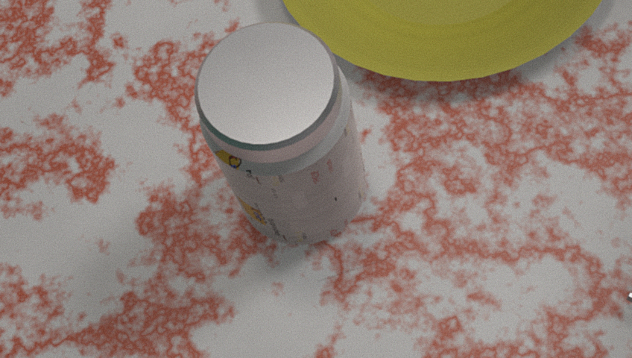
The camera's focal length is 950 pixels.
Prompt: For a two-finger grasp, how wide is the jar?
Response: 5.9 centimetres.

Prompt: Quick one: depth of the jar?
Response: 36.0 centimetres.

